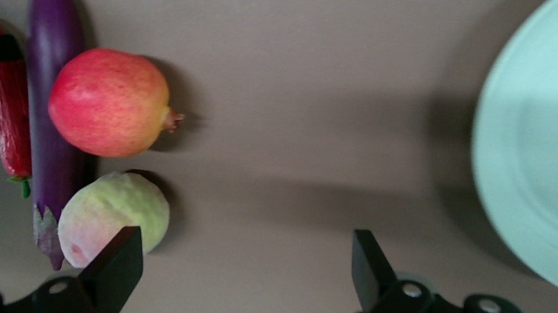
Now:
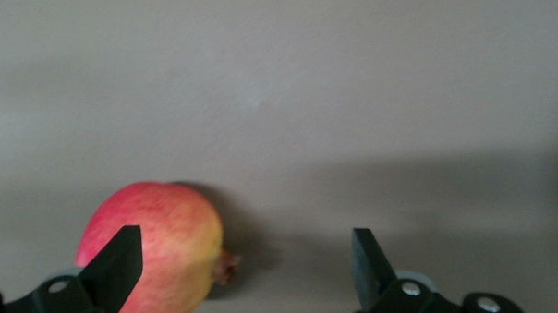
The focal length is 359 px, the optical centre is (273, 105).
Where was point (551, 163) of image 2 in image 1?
[425, 80]
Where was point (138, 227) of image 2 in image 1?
on the gripper
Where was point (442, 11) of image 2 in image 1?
out of view
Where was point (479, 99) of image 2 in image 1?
[383, 18]
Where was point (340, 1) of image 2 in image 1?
out of view
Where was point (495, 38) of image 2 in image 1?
out of view
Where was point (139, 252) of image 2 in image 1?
on the gripper
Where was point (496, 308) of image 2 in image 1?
on the gripper
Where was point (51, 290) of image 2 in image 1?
on the gripper
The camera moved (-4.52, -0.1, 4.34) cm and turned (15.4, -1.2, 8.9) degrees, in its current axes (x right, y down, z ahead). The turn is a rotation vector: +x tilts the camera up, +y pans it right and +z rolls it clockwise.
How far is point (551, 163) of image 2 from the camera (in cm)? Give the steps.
Match in image 1: (425, 80)
Lens distortion: small
Without the rotation = (425, 80) rotated by (-15.4, 1.2, -8.9) degrees = (437, 153)
Shift in x = 437 − 551 = -114 px
Pixels from centre = 437 − 273 = 164 px
Depth = (focal length × move right − pixels from centre × move ahead) / shift = (359 × (-4.52) − 164 × 4.34) / (-114) = (-1622.68 − 711.76) / (-114) = -2334.44 / (-114) = 20.5 cm
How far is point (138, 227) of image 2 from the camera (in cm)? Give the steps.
Match in image 1: it moves with the camera, so can't triangulate
Estimated depth ≈ 14.6 cm
